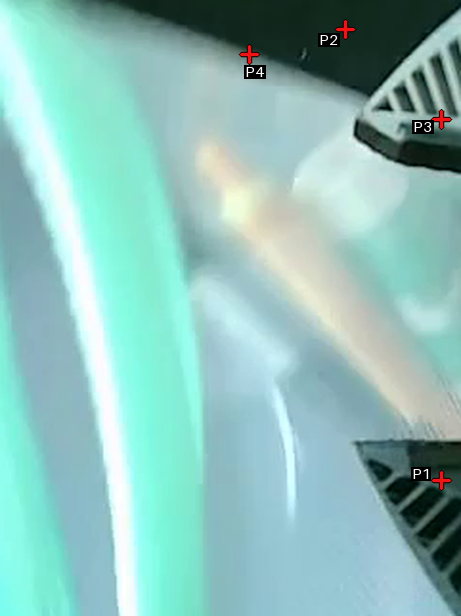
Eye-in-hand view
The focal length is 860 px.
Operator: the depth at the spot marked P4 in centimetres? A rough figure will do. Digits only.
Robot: 31
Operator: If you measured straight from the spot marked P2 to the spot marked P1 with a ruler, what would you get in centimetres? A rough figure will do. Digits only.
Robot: 21
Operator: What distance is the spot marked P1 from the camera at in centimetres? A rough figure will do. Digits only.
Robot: 12
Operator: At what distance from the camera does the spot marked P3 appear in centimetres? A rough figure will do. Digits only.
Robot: 11
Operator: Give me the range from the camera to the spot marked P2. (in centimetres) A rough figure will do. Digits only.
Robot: 29
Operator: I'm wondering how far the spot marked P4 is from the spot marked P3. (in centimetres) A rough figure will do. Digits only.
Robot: 21
